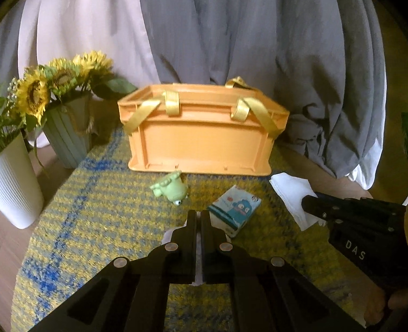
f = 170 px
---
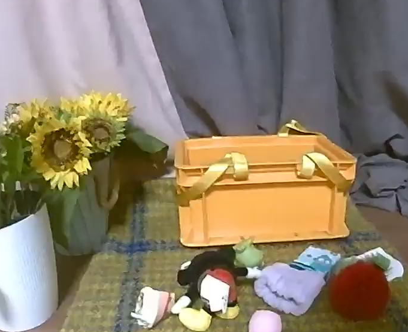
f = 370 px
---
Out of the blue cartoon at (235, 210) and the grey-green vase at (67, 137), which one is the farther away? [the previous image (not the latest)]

grey-green vase

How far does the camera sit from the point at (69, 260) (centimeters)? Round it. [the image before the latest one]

14

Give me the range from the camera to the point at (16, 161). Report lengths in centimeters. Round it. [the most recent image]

36

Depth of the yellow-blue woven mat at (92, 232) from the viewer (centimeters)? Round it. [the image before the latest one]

19

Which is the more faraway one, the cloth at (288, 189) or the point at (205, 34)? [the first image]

point at (205, 34)

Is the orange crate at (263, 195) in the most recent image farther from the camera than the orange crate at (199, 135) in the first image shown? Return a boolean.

true

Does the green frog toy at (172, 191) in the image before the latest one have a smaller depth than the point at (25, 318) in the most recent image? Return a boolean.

true

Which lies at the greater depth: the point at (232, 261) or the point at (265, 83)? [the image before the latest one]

point at (265, 83)

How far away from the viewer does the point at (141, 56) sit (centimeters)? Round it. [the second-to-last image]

37

